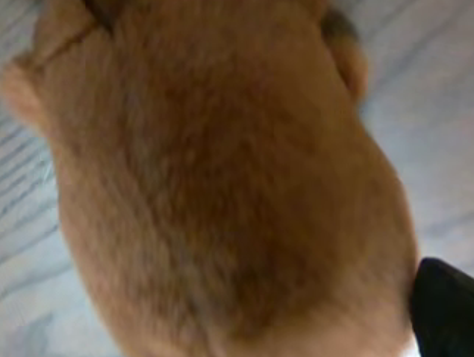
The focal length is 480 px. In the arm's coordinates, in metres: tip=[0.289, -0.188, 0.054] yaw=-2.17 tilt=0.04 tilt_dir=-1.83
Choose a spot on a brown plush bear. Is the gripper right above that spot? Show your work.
Brown plush bear: pixel (184, 83)
Spot straight below the gripper: (174, 293)
Offset right in the picture ≈ 0.002 m
Offset up in the picture ≈ 0.040 m
Picture right, in the arm's axes = (cos(yaw), sin(yaw)) = (cos(-2.17), sin(-2.17)) = (-0.564, -0.826)
Picture up, in the arm's axes = (-sin(yaw), cos(yaw)) = (0.826, -0.564)
Move = offset right · picture right + offset up · picture up = 0.002 · (-0.564, -0.826) + 0.040 · (0.826, -0.564) = (0.032, -0.024) m
Target = tip + move = (0.289, -0.188) + (0.032, -0.024) = (0.321, -0.212) m
Length of the move = √(0.032² + (-0.024)²) = 0.040 m
Lined up (within 0.02 m)? 0.040 ≥ 0.02, so no
